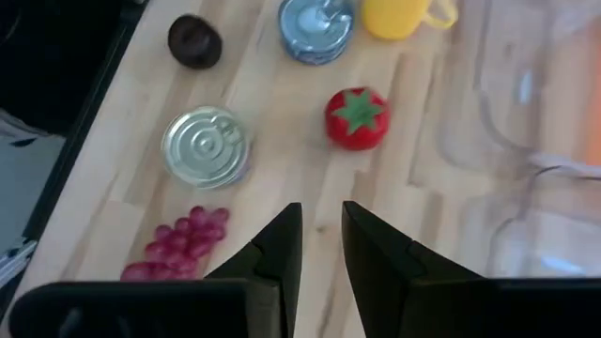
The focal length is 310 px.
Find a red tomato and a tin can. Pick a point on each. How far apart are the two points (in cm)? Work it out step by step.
Red tomato: pixel (358, 112), depth ≈ 28.7 cm
Tin can: pixel (205, 145), depth ≈ 30.2 cm
Difference across the image ≈ 15.1 cm
Depth difference = 30.2 - 28.7 = 1.5 cm
Straight-line distance = √(difference across the image² + depth difference²) = √(15.1² + 1.5²) = 15.2 cm
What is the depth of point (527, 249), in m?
0.319
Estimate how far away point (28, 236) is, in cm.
32.4
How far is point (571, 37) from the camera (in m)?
0.369
